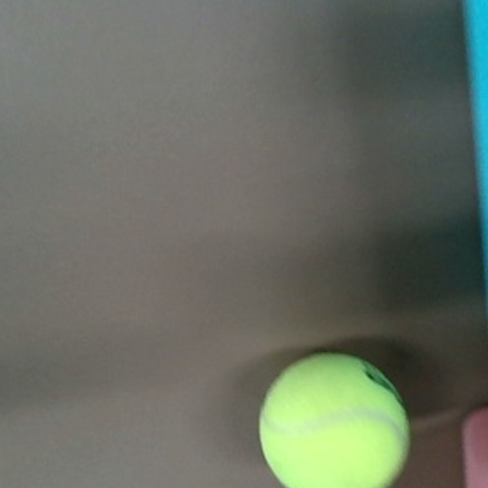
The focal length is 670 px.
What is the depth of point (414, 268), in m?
0.310
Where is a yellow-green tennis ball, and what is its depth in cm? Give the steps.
Location: (335, 435)
Endpoints: (260, 431), (408, 431)
Size in the image = 408 - 260 = 148 px
True size ~ 6.6 cm
Distance = focal length * true size / size in the image = 670 * 6.6 / 148 = 29.9 cm
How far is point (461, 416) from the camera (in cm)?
34.7
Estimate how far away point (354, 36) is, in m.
0.265
